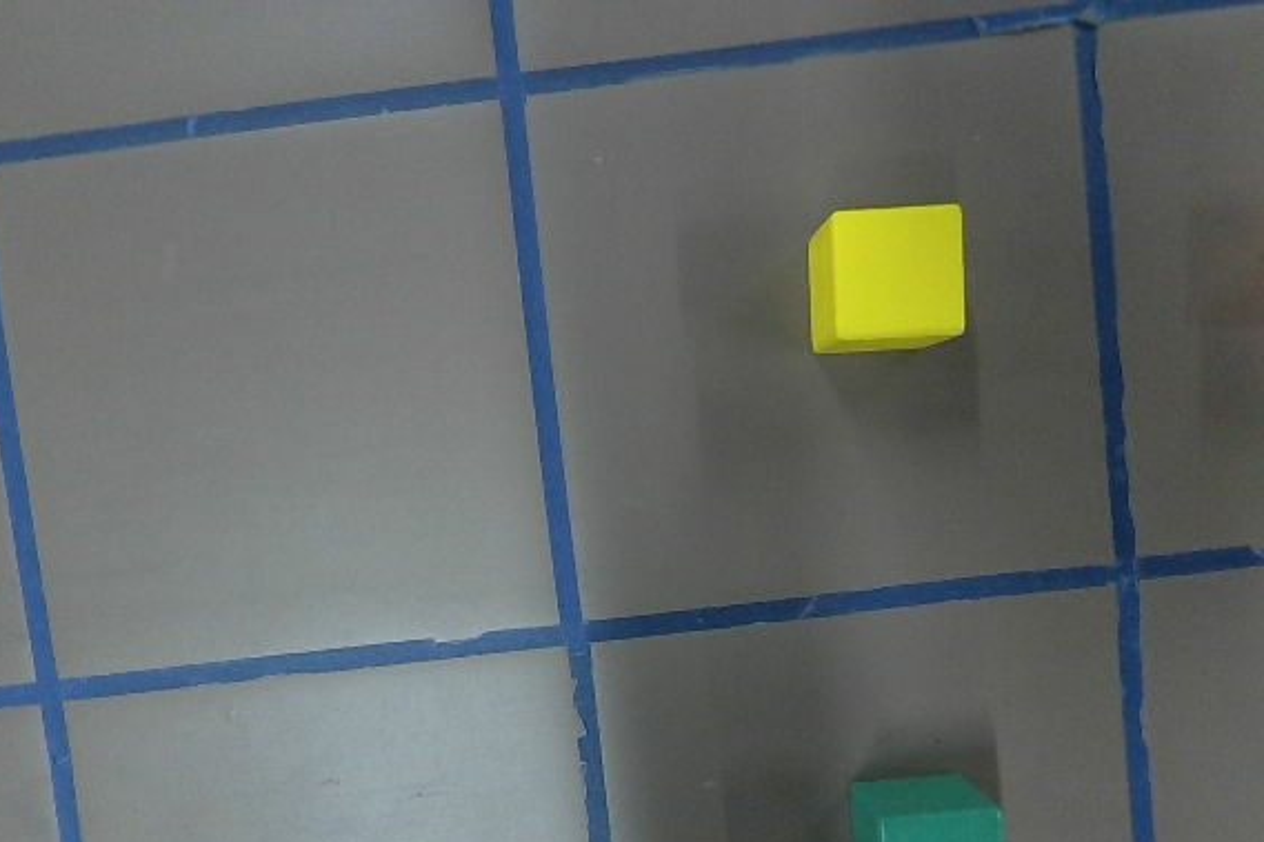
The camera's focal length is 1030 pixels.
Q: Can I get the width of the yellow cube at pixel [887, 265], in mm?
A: 57 mm.
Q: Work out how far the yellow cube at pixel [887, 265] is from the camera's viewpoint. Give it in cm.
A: 39.3 cm.
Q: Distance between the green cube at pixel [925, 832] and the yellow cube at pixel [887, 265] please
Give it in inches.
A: 8.7 in.
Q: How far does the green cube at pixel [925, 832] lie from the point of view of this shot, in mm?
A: 408 mm.
